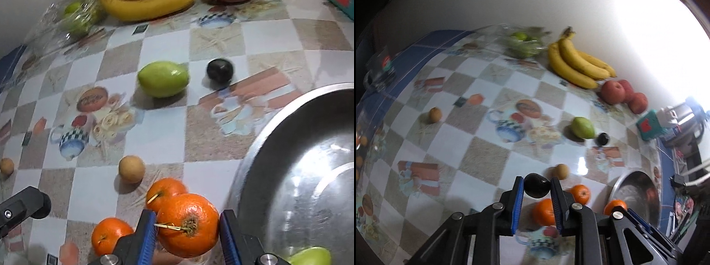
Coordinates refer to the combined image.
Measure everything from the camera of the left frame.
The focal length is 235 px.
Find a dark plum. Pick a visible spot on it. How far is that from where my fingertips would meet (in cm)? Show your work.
Where the fingertips would meet: pixel (187, 221), depth ≈ 12.9 cm
Dark plum: pixel (220, 70), depth ≈ 22.1 cm
Ahead = object depth − fingertip depth = 22.1 − 12.9 = 9.2 cm
Right of the fingertips ≈ 3.4 cm
Down from the fingertips ≈ -12.2 cm
Straight-line distance = √(ahead² + right² + down²) = √(9.2² + 3.4² + (-12.2)²) = 15.7 cm
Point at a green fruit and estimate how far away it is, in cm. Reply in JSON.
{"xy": [311, 260], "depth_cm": 13.2}
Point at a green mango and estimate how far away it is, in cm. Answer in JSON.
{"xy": [162, 78], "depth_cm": 22.4}
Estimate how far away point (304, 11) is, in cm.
24.3
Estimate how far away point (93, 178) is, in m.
0.244
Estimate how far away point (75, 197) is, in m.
0.243
